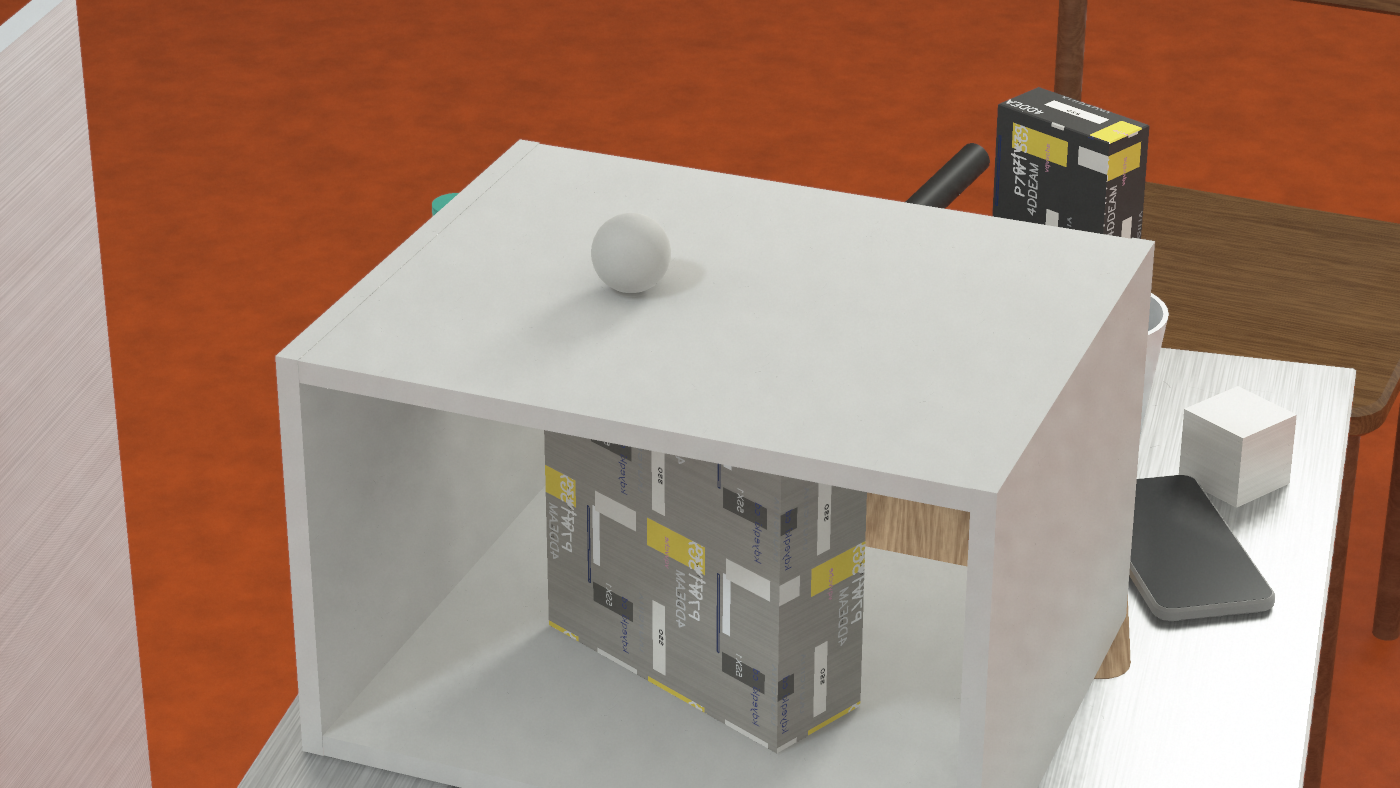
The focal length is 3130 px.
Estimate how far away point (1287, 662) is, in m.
1.678
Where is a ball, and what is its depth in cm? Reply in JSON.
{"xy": [631, 252], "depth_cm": 153.2}
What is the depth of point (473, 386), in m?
1.469
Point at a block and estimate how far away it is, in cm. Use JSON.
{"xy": [1237, 446], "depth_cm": 180.9}
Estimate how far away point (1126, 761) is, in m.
1.595
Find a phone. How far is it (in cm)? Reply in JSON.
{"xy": [1190, 555], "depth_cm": 176.0}
